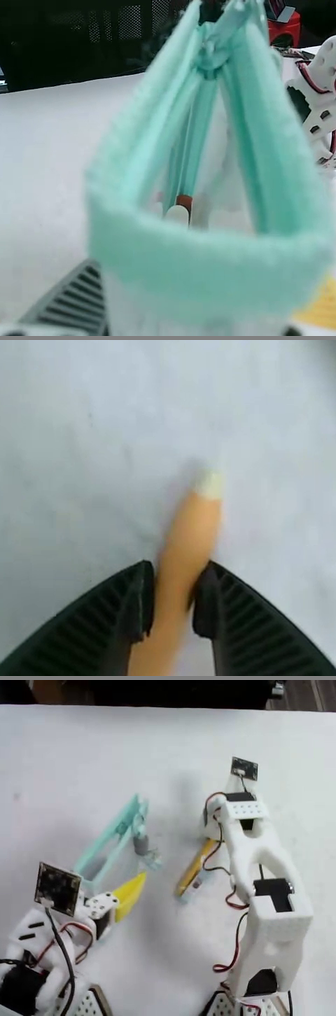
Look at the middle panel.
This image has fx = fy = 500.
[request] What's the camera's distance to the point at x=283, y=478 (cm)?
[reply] 13.4 cm
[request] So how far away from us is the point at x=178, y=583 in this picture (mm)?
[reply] 137 mm
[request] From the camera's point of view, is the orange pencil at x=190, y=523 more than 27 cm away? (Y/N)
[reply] N
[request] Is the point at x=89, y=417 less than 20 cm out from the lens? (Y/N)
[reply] Y
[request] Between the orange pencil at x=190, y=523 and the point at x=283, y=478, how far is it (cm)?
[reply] 2.8 cm
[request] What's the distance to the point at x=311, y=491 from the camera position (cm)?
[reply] 13.4 cm
